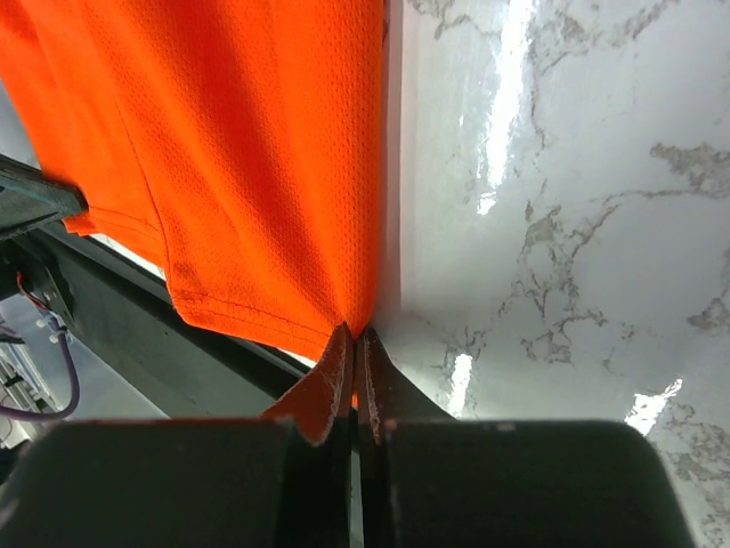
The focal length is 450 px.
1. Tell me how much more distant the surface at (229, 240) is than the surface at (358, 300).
0.027 meters
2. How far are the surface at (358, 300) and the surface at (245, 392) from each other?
0.134 meters
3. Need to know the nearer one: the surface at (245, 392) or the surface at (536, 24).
the surface at (536, 24)
